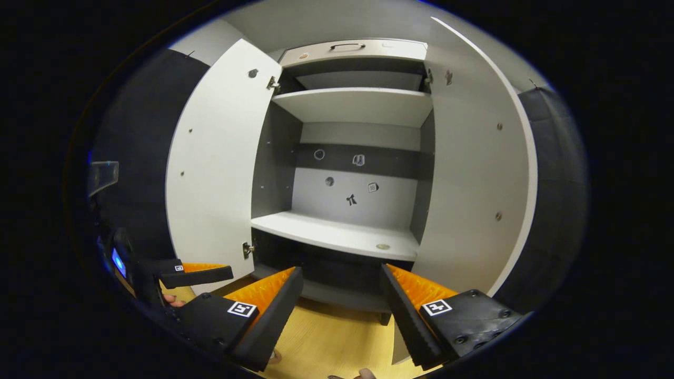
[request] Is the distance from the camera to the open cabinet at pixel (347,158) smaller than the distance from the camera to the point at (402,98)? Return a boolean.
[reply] false
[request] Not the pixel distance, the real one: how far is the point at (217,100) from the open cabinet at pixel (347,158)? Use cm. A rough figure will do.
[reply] Roughly 47 cm.
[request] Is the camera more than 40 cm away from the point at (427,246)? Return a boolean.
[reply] false
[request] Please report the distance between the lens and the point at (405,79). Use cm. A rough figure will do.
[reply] Roughly 42 cm from the viewpoint.
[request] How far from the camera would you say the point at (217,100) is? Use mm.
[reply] Close to 246 mm.
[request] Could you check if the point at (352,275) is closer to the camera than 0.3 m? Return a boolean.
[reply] false
